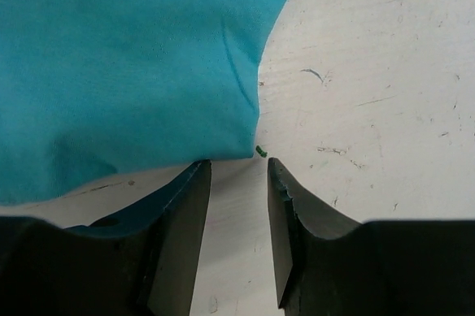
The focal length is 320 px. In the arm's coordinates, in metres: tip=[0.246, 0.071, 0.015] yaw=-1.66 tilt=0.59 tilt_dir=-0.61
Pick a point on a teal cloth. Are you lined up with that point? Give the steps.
Teal cloth: at (129, 34)
Spot straight below the gripper: (235, 161)
Gap right in the picture: about -0.041 m
Gap up in the picture: about 0.061 m
Picture right, in the arm's axes = (cos(yaw), sin(yaw)) = (cos(-1.66), sin(-1.66)) = (-0.089, -0.996)
Picture up, in the arm's axes = (-sin(yaw), cos(yaw)) = (0.996, -0.089)
Move = gap right * picture right + gap up * picture up = -0.041 * (-0.089, -0.996) + 0.061 * (0.996, -0.089) = (0.064, 0.035) m
New position = tip + move = (0.246, 0.071) + (0.064, 0.035) = (0.310, 0.106) m
Distance to move = sqrt(0.064^2 + 0.035^2) = 0.073 m
Lined up (within 0.02 m)? 0.073 >= 0.02, so no
